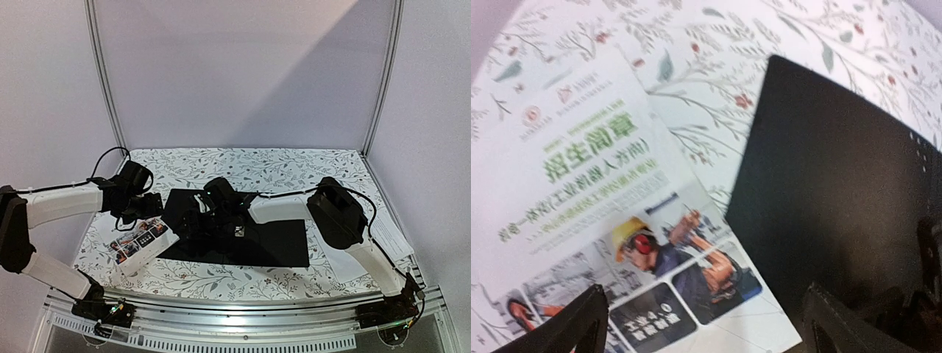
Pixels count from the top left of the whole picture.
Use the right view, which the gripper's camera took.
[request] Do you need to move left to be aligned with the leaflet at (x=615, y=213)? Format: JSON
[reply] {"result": true}
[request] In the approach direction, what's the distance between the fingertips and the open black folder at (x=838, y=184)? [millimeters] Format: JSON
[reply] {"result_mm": 111}
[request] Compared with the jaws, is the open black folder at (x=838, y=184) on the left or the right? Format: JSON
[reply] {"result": "right"}
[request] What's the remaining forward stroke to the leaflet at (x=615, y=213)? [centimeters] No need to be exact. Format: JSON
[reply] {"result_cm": 8}
